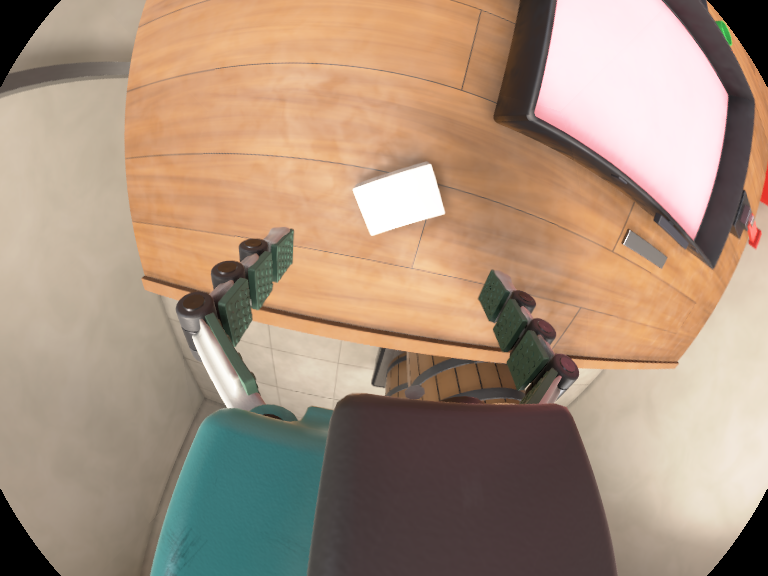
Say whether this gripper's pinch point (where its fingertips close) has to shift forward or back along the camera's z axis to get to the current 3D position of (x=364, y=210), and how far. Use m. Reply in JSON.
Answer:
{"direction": "forward", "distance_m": 0.134}

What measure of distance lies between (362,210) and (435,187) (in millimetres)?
85

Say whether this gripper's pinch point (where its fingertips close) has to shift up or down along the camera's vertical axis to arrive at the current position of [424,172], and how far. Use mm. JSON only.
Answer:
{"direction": "up", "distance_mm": 109}

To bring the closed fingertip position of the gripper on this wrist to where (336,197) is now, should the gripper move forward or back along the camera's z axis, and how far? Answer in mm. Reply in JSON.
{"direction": "forward", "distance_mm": 155}

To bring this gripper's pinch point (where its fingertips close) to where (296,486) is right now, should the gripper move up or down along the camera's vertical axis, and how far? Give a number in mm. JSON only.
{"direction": "down", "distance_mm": 43}

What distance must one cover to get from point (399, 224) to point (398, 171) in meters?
0.061

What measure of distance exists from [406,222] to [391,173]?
0.059 meters

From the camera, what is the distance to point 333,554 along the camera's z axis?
1.1cm

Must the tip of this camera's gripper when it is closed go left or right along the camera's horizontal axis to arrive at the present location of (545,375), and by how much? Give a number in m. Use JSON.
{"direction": "right", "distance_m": 0.057}

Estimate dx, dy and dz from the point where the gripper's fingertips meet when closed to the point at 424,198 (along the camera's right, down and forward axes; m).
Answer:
(0.040, -0.085, 0.124)

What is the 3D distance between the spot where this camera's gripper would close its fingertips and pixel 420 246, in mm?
198

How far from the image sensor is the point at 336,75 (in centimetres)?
22.1

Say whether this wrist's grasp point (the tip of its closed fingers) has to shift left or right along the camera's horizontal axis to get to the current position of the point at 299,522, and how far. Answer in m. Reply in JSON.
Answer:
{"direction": "left", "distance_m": 0.017}

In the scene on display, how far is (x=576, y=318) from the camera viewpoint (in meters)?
0.400

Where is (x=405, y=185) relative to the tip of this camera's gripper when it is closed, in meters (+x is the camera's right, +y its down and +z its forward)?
(0.018, -0.097, 0.117)

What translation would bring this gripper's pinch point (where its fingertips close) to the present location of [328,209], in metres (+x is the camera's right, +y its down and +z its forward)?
(-0.075, -0.085, 0.164)

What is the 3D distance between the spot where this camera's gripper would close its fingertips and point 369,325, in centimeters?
27.8

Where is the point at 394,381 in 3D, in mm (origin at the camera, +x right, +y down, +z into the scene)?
(49, 437, 1167)

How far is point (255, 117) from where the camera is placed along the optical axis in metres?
0.244

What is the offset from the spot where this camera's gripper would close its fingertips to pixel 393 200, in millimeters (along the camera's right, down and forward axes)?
(6, -83, 127)
